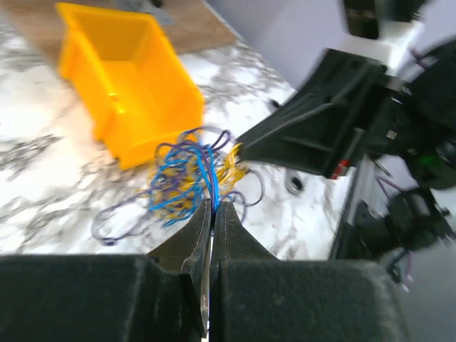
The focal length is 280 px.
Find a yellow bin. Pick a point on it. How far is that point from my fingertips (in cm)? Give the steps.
Where the fingertips would meet: pixel (217, 209), depth ≈ 14.9 cm
Yellow bin: pixel (121, 63), depth ≈ 40.3 cm
Forward = object depth - fingertip depth = 40.3 - 14.9 = 25.4 cm
Right of the fingertips ≈ -15.1 cm
Down from the fingertips ≈ -18.0 cm
Distance = √(forward² + right² + down²) = √(25.4² + (-15.1)² + (-18.0)²) = 34.6 cm
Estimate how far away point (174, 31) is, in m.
0.533
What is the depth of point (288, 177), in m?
0.489
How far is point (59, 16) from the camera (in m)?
0.389
